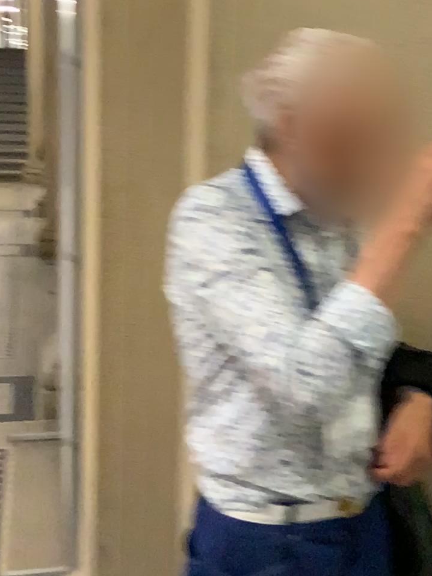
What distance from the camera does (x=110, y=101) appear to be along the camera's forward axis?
1931mm

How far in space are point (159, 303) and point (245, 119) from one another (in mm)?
436

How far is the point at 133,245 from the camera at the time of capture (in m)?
1.95

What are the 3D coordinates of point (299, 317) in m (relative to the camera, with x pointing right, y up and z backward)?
(0.12, -0.04, -1.34)

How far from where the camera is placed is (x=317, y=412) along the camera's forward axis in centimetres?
132

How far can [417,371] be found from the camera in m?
1.61

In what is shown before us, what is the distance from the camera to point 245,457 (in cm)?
136

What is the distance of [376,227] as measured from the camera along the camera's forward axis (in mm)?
1254

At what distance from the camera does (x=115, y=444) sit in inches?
81.3

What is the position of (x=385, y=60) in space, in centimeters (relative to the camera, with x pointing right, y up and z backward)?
(32, 43, -177)

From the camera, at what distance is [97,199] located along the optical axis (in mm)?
2024

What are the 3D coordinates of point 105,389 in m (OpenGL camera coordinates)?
(-0.23, -0.22, -2.06)

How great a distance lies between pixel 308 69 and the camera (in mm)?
1321
